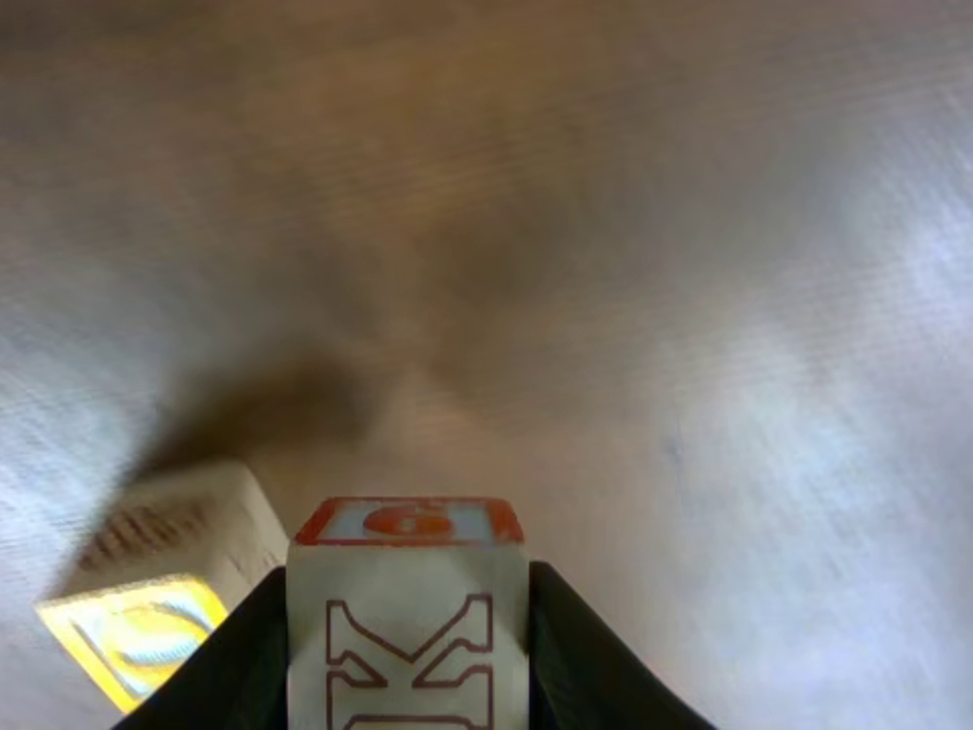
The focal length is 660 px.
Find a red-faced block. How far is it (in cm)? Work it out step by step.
Pixel: (408, 566)
Endpoints: (288, 613), (526, 613)
Span in pixels = 526 - 288 = 238 px
Real span: about 2.9 cm
Distance from the camera = focal length * real span / span in pixels = 660 * 2.9 / 238 = 8.0 cm
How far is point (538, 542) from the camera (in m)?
0.140
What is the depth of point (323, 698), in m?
0.080
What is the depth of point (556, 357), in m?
0.118
